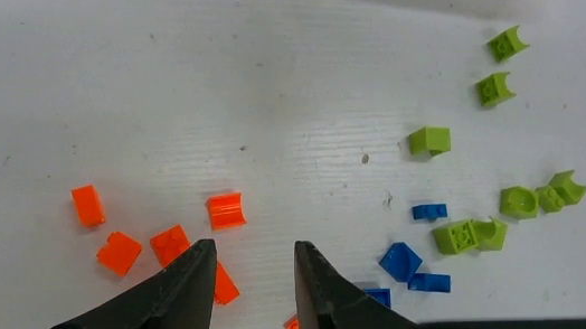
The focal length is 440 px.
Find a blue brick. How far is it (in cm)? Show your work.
Position in the image: (429, 212)
Endpoints: (413, 212), (446, 212)
Apparent size = 446 - 413 = 33 px
Real size: about 1.8 cm
Depth = focal length * real size / apparent size = 440 * 1.8 / 33 = 24.0 cm
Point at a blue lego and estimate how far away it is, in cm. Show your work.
Position in the image: (400, 262)
Endpoints: (388, 249), (413, 274)
Apparent size = sqrt((413 - 388)^2 + (274 - 249)^2) = 35 px
Real size: about 1.9 cm
Depth = focal length * real size / apparent size = 440 * 1.9 / 35 = 23.9 cm
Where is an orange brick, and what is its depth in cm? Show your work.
Position in the image: (116, 256)
Endpoints: (109, 267), (129, 237)
Apparent size = sqrt((129 - 109)^2 + (267 - 237)^2) = 36 px
Real size: about 1.5 cm
Depth = focal length * real size / apparent size = 440 * 1.5 / 36 = 18.3 cm
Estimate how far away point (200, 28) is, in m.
0.233
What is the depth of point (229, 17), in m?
0.239
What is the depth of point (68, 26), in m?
0.214
